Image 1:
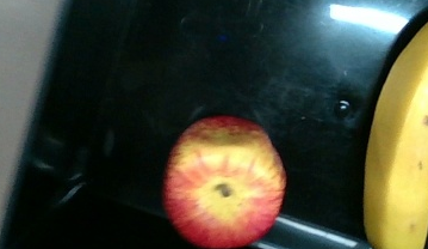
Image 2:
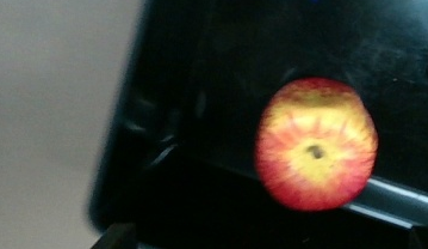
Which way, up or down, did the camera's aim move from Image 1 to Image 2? down
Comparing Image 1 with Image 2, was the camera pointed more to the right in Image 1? yes
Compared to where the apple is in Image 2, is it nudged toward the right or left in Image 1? left
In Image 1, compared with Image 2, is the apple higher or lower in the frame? lower
